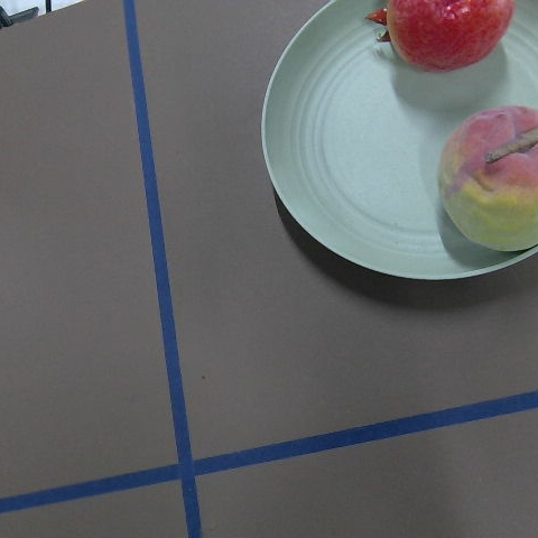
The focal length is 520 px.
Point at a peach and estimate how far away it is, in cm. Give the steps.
Pixel: (511, 202)
Edge pixels: (512, 107), (512, 250)
Size in the image = 250 - 107 = 143 px
Real size ≈ 8.2 cm
Depth = focal length · real size / size in the image = 520 · 8.2 / 143 = 29.8 cm
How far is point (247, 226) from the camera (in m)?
0.38
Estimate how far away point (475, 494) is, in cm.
31.1
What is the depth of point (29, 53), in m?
0.46
